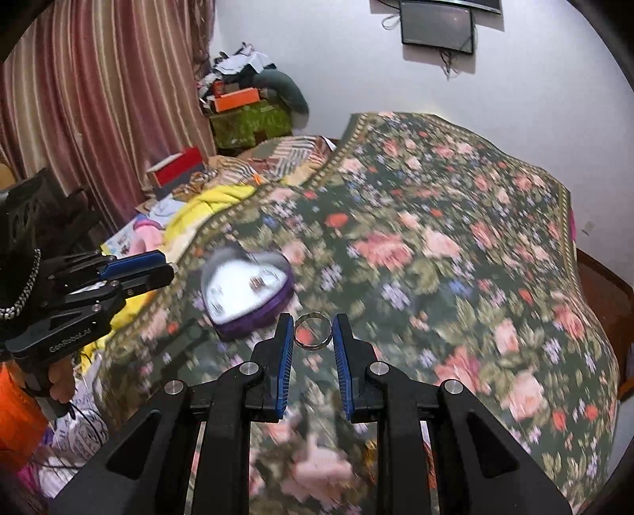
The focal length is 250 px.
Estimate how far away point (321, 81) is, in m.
1.314
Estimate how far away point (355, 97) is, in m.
1.292
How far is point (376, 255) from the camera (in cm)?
25.8
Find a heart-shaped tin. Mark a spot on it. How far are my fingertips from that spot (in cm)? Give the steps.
Where the fingertips would meet: at (311, 329), depth ~ 12.9 cm
Heart-shaped tin: at (248, 293), depth ~ 23.7 cm
Forward = object depth - fingertip depth = 23.7 - 12.9 = 10.8 cm
Right of the fingertips ~ -6.1 cm
Down from the fingertips ~ -0.5 cm
Total distance = sqrt(forward**2 + right**2 + down**2) = sqrt(10.8**2 + (-6.1)**2 + (-0.5)**2) = 12.4 cm
